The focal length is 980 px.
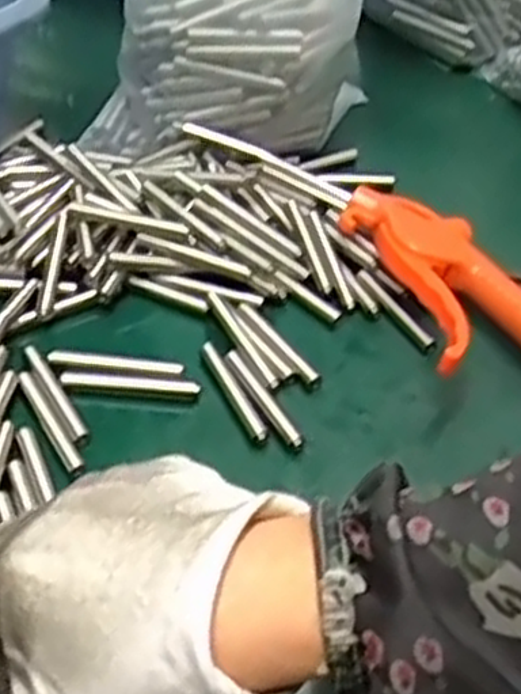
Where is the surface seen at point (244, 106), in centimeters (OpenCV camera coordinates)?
(-0.8, -12.8, 51.8)

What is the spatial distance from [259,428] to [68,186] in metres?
0.173

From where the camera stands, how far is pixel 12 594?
27.6 cm

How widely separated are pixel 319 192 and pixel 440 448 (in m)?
0.162

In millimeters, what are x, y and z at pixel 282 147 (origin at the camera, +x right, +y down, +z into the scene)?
(13, -113, 552)

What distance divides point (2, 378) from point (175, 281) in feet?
0.322

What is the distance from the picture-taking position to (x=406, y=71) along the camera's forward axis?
67.6 cm

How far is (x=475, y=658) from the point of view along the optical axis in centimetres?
23.3

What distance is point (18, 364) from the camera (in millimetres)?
438

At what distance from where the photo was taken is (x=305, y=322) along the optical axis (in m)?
0.470

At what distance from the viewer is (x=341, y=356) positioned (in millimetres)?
456

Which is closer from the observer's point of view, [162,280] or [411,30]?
[162,280]

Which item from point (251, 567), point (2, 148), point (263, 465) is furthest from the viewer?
point (2, 148)

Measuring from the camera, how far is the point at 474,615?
240mm

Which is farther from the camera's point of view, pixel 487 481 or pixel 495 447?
pixel 495 447

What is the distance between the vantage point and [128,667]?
10.11 inches

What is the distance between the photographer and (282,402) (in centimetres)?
43.3

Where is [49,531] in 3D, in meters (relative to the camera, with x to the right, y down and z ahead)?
(-0.059, 0.052, 0.284)

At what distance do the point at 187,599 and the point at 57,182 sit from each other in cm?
30.7

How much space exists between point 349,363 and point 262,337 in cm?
4.2

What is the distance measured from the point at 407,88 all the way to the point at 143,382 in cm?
35.4

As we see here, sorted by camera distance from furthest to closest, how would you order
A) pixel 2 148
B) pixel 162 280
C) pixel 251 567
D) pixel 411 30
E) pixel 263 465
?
pixel 411 30, pixel 2 148, pixel 162 280, pixel 263 465, pixel 251 567

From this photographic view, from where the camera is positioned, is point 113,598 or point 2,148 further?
point 2,148
